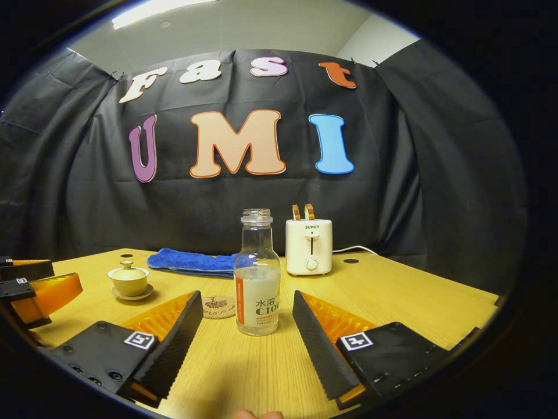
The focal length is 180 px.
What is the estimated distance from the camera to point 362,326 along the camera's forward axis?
0.075m

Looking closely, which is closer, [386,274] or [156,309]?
[156,309]

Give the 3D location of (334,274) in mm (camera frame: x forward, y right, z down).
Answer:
(472, 174, 214)

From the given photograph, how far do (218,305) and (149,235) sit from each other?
0.572m

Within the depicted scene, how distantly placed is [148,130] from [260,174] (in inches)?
22.72

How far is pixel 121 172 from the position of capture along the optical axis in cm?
52.9

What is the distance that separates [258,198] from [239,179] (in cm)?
10.7

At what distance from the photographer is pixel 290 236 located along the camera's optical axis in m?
0.496

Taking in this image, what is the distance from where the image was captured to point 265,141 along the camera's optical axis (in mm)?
616

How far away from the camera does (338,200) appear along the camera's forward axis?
0.672 m

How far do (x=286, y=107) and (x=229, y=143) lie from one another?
29.8 centimetres

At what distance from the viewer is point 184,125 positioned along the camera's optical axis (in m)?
0.560

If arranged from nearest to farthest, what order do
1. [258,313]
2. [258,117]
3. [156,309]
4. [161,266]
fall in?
[156,309], [258,313], [161,266], [258,117]

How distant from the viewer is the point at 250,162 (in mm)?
622

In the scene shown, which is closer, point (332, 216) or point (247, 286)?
point (247, 286)

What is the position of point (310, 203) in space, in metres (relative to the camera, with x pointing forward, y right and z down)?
(0.666, 0.122, -0.027)

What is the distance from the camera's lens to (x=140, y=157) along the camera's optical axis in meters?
0.558

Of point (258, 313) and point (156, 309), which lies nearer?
point (156, 309)

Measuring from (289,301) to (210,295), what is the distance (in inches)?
6.69

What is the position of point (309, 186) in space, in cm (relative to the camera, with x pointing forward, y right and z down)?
(65.7, 11.7, -9.9)

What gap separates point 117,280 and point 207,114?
0.708 metres

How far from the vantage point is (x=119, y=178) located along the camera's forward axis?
52.7 centimetres

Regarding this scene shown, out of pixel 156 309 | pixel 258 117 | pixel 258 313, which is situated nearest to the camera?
pixel 156 309
